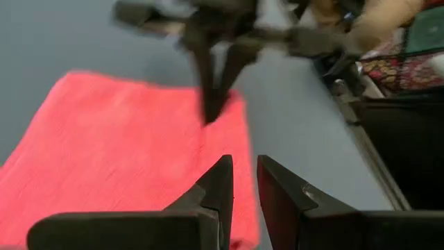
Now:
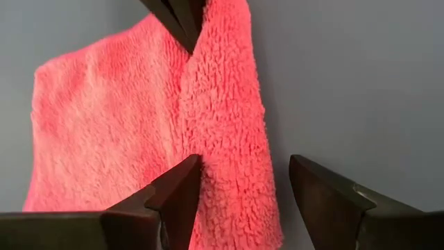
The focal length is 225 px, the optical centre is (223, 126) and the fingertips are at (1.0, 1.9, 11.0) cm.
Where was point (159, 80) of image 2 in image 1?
[181, 126]
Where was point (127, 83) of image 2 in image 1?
[153, 117]
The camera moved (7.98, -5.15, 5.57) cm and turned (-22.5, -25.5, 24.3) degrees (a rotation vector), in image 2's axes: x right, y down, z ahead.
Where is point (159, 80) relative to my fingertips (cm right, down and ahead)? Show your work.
In image 1: (181, 126)
Lens distortion: small
Without the rotation = (181, 126) rotated by (22.5, 25.5, -24.3) degrees = (265, 30)
Parallax in x = 265 - 159 = 106 px
Pixels from centre = 265 - 223 = 42 px
Depth = (focal length * move right - pixels from centre * move ahead) / parallax = (225 * 7.98 - 42 * 5.57) / 106 = (1795.5 - 233.94) / 106 = 1561.56 / 106 = 14.7 cm
Right of the camera = (x - centre x) * depth / focal length = (159 - 223) * 14.7 / 225 = -4.2 cm
Down from the camera = (y - centre y) * depth / focal length = (80 - 126) * 14.7 / 225 = -3.0 cm
From the fingertips = (right, down, depth) - fingertips = (-4.2, -3.0, 14.7) - (1.0, 1.9, 11.0) = (-5.2, -4.9, 3.7) cm
Is that point where the fingertips would close? no
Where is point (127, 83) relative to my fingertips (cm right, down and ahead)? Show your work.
In image 1: (153, 117)
Lens distortion: small
Without the rotation = (153, 117) rotated by (22.5, 25.5, -24.3) degrees = (235, 36)
Parallax in x = 235 - 127 = 108 px
Pixels from centre = 235 - 223 = 12 px
Depth = (focal length * move right - pixels from centre * move ahead) / parallax = (225 * 7.98 - 12 * 5.57) / 108 = (1795.5 - 66.84) / 108 = 1728.66 / 108 = 16.0 cm
Right of the camera = (x - centre x) * depth / focal length = (127 - 223) * 16.0 / 225 = -6.8 cm
Down from the camera = (y - centre y) * depth / focal length = (83 - 126) * 16.0 / 225 = -3.1 cm
From the fingertips = (right, down, depth) - fingertips = (-6.8, -3.1, 16.0) - (1.0, 1.9, 11.0) = (-7.8, -5.0, 5.0) cm
Is that point where the fingertips would close? no
